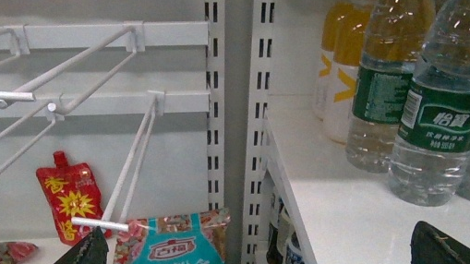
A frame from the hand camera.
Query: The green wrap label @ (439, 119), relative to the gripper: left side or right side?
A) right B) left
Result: A)
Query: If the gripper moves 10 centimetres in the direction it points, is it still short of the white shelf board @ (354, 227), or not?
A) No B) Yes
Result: B)
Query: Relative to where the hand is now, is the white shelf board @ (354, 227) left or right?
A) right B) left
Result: A)
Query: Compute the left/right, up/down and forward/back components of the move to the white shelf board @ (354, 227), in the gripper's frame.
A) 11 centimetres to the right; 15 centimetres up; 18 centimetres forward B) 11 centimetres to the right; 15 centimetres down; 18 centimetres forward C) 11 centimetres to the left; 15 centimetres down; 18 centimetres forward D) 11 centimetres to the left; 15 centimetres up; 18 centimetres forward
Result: B)
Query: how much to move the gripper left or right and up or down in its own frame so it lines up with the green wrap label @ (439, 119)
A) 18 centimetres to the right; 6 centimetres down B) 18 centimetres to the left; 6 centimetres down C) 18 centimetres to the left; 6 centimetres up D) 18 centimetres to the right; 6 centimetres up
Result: A)
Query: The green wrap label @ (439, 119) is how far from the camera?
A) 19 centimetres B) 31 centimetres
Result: B)
